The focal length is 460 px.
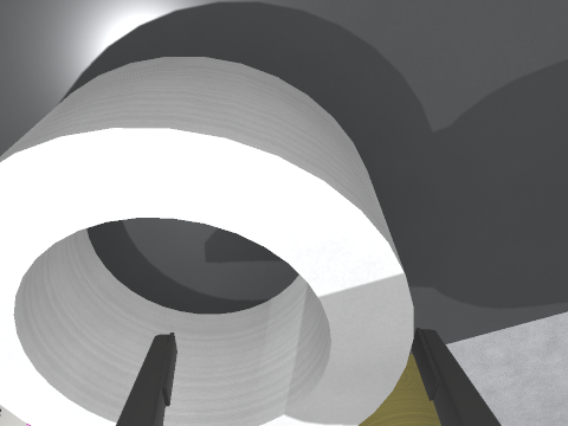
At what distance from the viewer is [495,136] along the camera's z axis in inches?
5.28

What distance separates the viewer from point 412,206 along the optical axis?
146 mm

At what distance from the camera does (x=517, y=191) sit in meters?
0.144

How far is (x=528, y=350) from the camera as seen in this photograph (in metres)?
1.316

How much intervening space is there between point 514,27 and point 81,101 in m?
0.106

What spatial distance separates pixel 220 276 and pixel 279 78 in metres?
0.073

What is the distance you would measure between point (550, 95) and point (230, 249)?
0.103 meters

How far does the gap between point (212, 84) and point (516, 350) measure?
1.440 metres

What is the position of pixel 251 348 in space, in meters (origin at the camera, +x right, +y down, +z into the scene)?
(-0.011, 0.045, 0.153)

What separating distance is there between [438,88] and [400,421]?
0.331 m

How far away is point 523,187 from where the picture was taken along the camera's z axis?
0.143 metres

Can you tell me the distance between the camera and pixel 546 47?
4.76 inches

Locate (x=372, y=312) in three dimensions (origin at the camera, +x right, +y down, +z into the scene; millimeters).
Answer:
(20, 22, 104)

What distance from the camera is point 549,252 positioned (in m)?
0.157

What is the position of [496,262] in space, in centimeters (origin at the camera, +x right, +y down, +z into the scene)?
(7.1, 1.7, 15.9)

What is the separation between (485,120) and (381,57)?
0.035 metres

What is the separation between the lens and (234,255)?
0.510 feet

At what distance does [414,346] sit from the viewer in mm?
134
